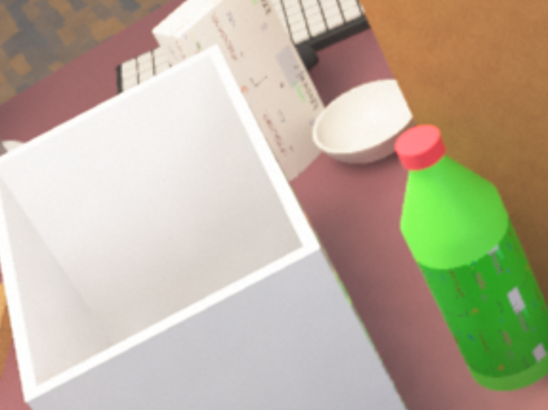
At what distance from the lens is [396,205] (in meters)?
1.312

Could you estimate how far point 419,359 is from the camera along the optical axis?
3.784ft

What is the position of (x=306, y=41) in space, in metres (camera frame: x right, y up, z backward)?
(0.033, 0.167, -1.561)

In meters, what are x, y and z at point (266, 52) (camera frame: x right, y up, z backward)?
(-0.007, 0.134, -1.352)

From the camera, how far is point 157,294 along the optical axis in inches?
50.27

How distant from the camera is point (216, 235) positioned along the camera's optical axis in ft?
4.139

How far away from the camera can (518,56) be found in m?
0.988

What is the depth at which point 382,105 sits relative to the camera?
4.634ft

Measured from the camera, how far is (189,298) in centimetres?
128.7

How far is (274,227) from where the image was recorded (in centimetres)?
127.1

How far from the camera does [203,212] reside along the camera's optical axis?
1248 mm
